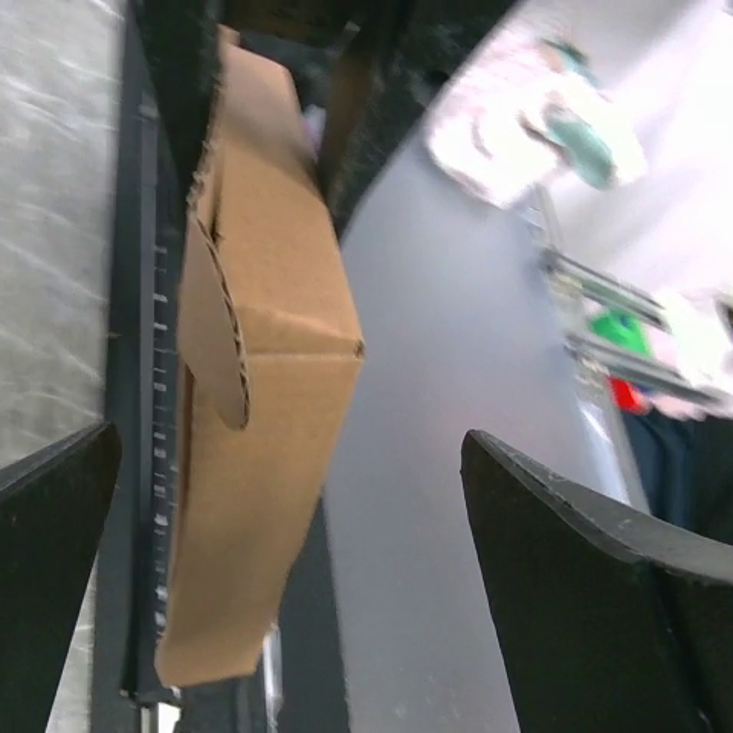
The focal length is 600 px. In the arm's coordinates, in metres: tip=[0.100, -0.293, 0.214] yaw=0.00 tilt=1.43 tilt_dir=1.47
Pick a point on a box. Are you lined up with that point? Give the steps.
Box: pixel (271, 347)
Going straight down, the gripper lands at: (70, 569)
Gap right in the image ≈ -0.028 m (measured in the arm's xy plane; from this camera angle, the point appears right of the landing spot)
Gap up in the image ≈ -0.003 m
Image right, in the arm's axes = (cos(yaw), sin(yaw)) = (cos(0.00), sin(0.00)) = (1.000, 0.000)
Image up, in the arm's axes = (-sin(yaw), cos(yaw)) = (0.000, 1.000)
Move = gap right × image right + gap up × image up = -0.028 × (1.000, 0.000) + (-0.003) × (0.000, 1.000) = (-0.028, -0.003) m
New position = tip + move = (0.100, -0.293) + (-0.028, -0.003) = (0.072, -0.296) m
Length of the move = √((-0.028)² + (-0.003)²) = 0.028 m
Lined up (within 0.02 m)? 0.028 ≥ 0.02, so no
